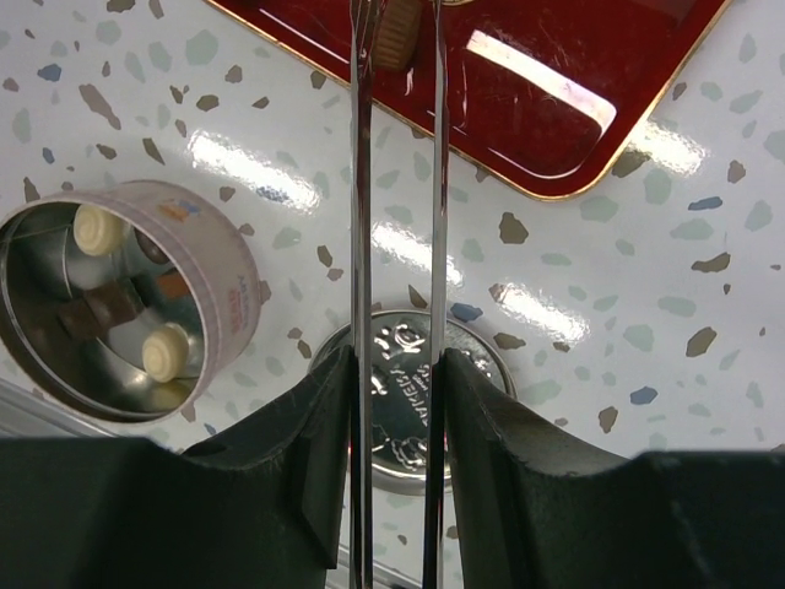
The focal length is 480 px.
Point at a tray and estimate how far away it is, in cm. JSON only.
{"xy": [555, 79], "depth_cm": 24.0}
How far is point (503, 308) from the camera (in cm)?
28.9
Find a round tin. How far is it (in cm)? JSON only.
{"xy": [96, 374], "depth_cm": 31.8}
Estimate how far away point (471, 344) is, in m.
0.298
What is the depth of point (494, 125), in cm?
25.2
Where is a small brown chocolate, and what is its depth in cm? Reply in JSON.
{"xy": [173, 285], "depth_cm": 28.6}
